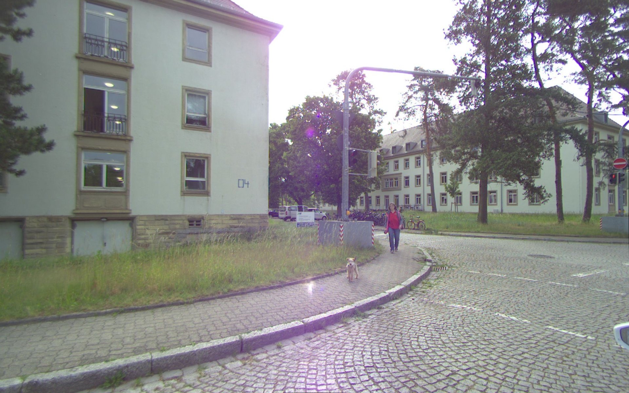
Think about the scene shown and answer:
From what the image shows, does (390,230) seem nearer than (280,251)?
No

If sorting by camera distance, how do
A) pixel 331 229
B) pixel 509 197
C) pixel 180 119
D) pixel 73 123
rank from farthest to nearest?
pixel 509 197
pixel 180 119
pixel 73 123
pixel 331 229

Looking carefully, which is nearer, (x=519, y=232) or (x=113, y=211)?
(x=113, y=211)

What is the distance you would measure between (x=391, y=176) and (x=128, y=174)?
188 feet

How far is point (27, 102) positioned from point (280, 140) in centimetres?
4040

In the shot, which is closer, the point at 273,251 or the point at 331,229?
the point at 273,251

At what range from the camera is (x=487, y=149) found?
20560 millimetres

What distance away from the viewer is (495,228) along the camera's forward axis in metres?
19.5

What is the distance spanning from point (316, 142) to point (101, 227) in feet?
82.5

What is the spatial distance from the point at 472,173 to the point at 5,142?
70.5 feet

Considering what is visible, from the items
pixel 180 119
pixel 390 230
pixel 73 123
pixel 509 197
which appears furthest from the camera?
pixel 509 197

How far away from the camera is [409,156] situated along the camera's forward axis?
6354 cm

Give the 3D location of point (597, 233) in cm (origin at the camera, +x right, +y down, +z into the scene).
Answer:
(1516, 178, 1743)

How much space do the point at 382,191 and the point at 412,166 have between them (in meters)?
9.82

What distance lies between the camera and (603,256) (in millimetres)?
9706

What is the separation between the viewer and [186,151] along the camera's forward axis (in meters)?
17.3

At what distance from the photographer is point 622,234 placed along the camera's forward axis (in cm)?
1695

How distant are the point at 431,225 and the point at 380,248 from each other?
10181 mm

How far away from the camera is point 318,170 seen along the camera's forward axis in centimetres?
3101

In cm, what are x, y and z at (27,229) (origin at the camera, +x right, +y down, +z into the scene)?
(-1266, 129, 1410)

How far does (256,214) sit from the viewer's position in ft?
63.2

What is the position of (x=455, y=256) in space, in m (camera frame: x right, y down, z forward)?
(4.50, 1.79, 10.49)

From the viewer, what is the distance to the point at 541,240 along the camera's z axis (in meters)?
14.6
